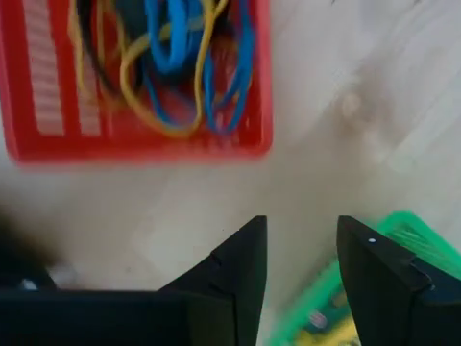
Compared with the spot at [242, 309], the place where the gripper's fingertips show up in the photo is higher.
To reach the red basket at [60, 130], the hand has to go left.
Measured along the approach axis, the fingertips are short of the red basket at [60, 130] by 5.4 centimeters.
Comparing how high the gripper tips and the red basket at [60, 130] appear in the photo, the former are lower.
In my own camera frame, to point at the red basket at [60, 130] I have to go up.
